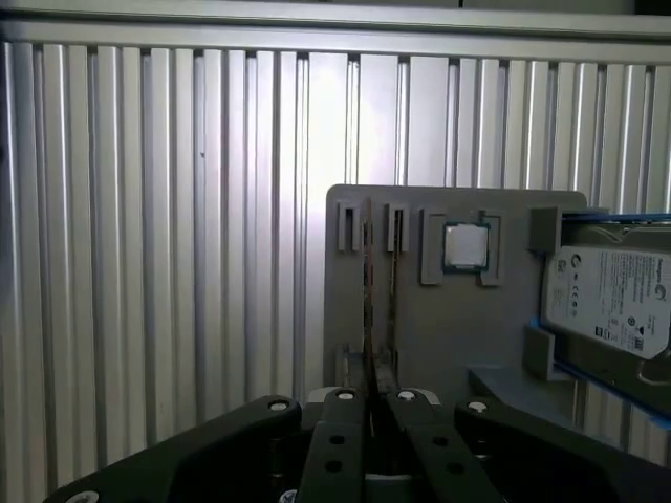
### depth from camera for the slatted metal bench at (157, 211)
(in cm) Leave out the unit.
31.6

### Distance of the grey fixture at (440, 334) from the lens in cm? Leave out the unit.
32.1

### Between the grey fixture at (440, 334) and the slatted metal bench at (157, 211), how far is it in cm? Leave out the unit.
23.8

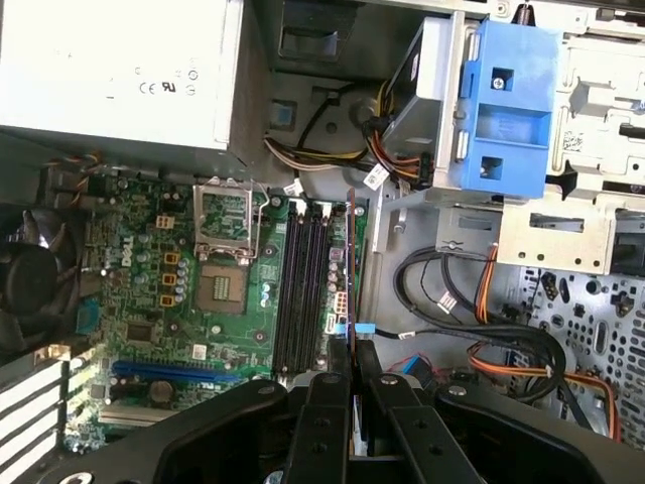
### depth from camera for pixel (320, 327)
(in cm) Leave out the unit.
35.1

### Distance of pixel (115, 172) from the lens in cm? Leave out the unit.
34.5

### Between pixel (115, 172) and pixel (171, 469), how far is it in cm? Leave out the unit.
32.3

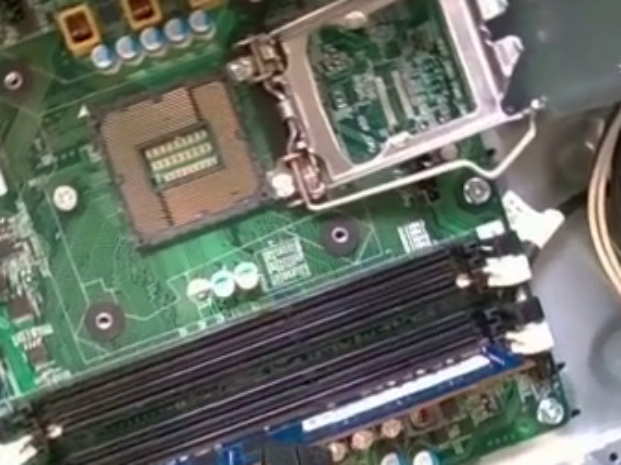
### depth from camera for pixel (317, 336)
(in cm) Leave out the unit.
21.7

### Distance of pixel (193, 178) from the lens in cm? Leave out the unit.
21.4

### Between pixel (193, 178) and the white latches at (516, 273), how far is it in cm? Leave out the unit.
9.6

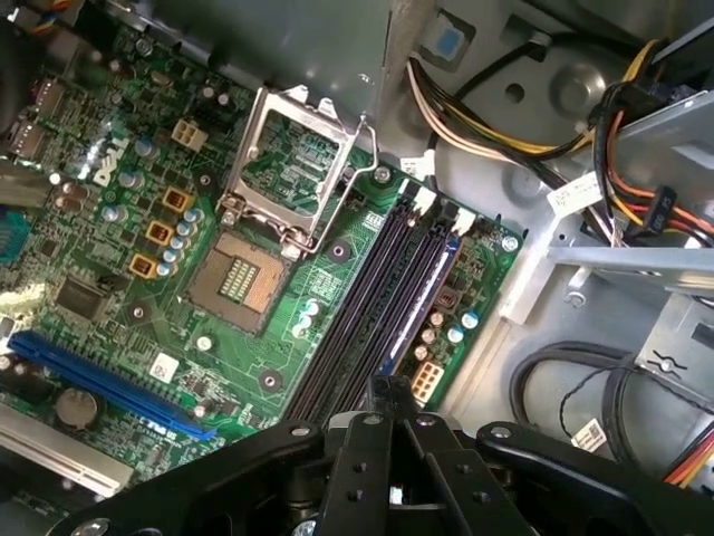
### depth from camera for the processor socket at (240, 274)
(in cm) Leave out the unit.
22.1

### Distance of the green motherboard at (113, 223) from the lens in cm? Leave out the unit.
22.0

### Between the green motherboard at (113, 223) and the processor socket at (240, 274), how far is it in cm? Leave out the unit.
6.9

